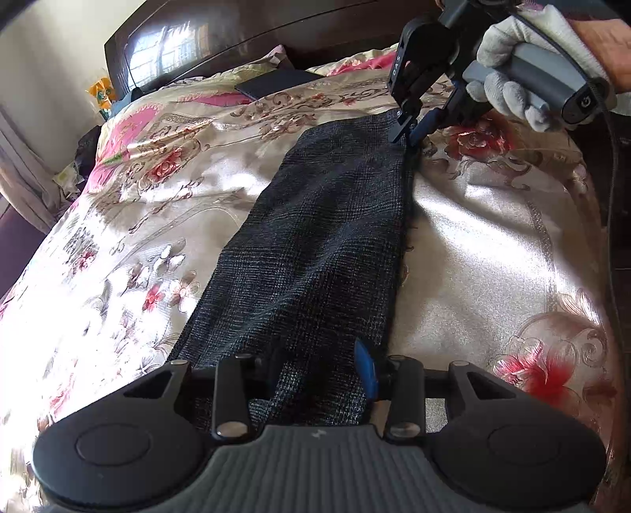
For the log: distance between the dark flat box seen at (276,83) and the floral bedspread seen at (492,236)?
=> about 63.0 cm
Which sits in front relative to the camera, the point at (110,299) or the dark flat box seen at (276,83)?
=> the point at (110,299)
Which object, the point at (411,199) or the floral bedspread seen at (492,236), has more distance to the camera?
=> the point at (411,199)
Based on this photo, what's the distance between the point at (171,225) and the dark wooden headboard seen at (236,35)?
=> about 80.4 cm
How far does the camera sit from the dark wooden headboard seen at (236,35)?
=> about 70.8 cm
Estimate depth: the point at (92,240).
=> about 48.7 cm
